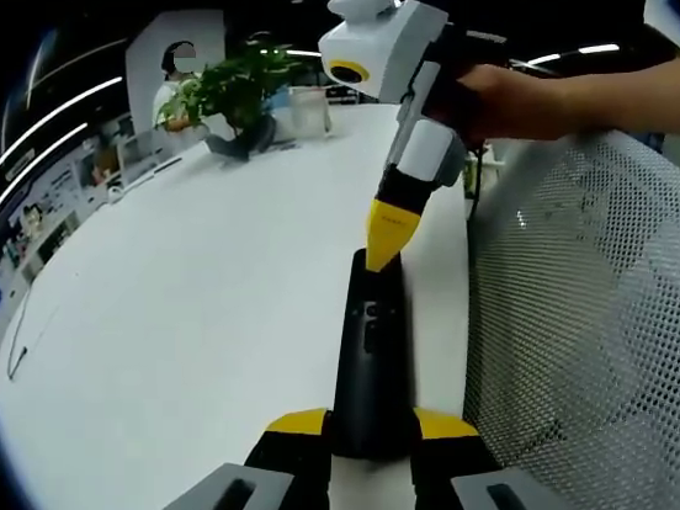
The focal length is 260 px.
### Which is farther out, the point at (368, 357) or the white table at (190, 333)?
The white table.

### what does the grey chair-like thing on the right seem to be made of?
perforated mesh material

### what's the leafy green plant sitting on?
the far end of the white table

### Point (297, 105) nearer to the lens than point (391, 169)?
No.

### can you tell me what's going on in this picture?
a gripper with yellow tips is around a long black object on a white table, while someone holds another yellow-tipped device at its far end in what looks like an office or lab.

